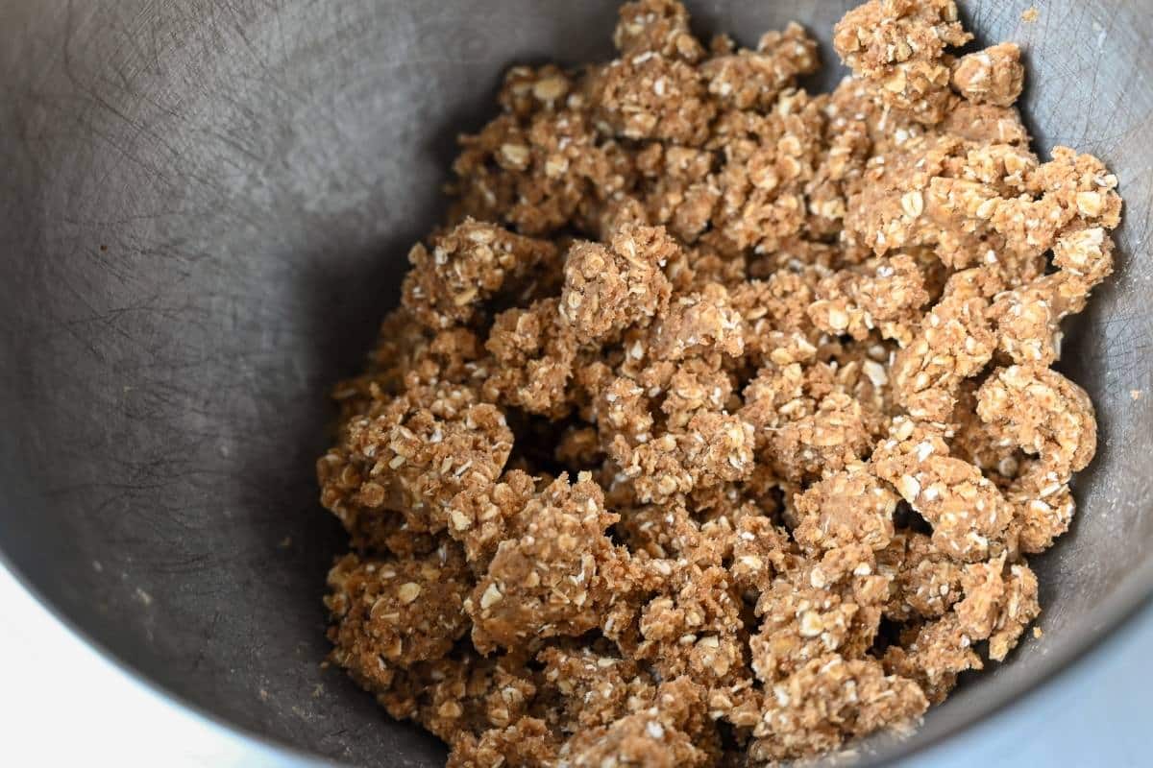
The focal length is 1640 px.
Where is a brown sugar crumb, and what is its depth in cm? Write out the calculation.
Location: (991, 75)
Edges: (952, 83), (1024, 68)
Apparent size = √((1024 − 952)² + (83 − 68)²) = 74 px
Physical size ≈ 1.6 cm
Distance from the camera = focal length × physical size ÷ apparent size = 1640 × 1.6 ÷ 74 = 35.5 cm
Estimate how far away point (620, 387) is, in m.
0.36
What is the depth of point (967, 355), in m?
0.35
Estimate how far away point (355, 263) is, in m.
0.42
